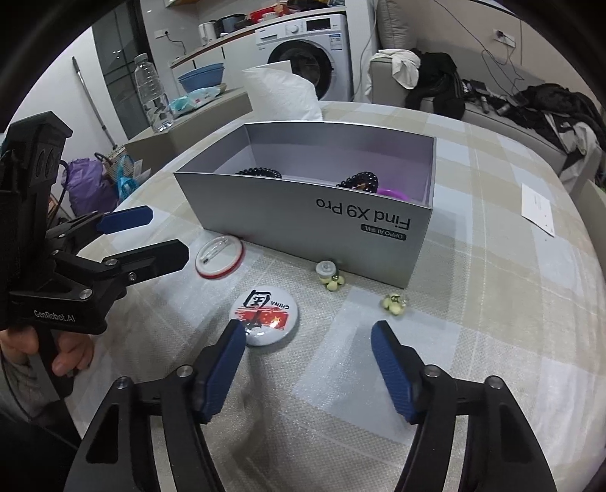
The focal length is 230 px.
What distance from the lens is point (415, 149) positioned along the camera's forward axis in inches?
5.93

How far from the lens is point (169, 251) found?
0.376 feet

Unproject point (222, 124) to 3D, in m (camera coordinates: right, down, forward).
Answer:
(-0.214, -0.339, 0.468)

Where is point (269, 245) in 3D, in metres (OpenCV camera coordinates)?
(-0.030, -0.013, 0.170)

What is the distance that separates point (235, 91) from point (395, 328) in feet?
2.463

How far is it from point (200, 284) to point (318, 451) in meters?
0.137

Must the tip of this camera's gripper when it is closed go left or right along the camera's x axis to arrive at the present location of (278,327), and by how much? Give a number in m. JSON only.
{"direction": "left", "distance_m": 0.019}

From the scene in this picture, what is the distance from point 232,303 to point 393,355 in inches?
4.21

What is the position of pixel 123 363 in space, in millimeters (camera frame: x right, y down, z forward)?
(-141, 76, 122)

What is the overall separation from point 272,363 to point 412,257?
9.4 centimetres

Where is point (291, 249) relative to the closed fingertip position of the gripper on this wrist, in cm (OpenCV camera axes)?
(-1.4, -4.6, 3.2)

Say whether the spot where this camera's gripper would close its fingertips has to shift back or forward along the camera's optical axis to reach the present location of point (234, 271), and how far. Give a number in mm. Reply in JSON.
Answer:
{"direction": "forward", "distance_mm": 35}

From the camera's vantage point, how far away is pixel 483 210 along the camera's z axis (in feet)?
0.567

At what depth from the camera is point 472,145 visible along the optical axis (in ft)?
0.858

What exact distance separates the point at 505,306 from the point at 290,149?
0.738 ft

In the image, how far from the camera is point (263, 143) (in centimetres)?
21.2

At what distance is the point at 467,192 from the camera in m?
0.192

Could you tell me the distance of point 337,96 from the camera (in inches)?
44.95

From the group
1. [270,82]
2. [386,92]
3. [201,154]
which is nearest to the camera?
[201,154]

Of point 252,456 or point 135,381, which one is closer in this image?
point 252,456

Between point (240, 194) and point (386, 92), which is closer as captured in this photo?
point (240, 194)

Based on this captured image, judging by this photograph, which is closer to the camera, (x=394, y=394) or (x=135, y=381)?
(x=394, y=394)

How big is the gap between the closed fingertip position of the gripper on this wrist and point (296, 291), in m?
0.028

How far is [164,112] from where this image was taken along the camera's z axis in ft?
1.248

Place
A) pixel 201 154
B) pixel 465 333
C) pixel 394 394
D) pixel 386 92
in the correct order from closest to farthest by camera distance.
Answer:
pixel 394 394 < pixel 465 333 < pixel 201 154 < pixel 386 92

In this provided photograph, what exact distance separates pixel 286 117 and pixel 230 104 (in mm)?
251

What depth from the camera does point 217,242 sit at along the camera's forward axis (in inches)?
7.22
